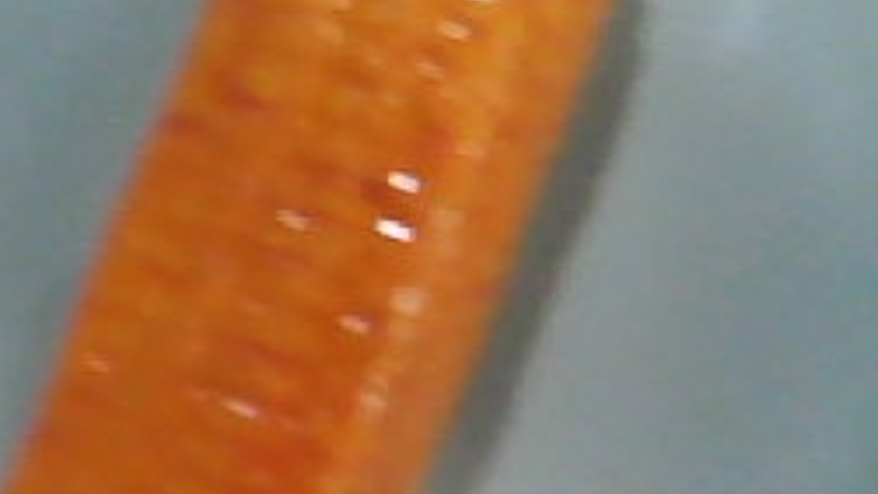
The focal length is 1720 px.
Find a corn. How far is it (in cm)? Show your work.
Location: (309, 292)
Endpoints: (124, 196), (489, 338)
Span in the image = √((489 - 124)² + (338 - 196)²) = 392 px
Physical span ≈ 3.8 cm
Depth = focal length × physical span / span in the image = 1720 × 3.8 / 392 = 16.7 cm
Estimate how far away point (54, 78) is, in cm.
19.8
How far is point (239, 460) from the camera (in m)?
0.158
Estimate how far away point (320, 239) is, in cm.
15.5
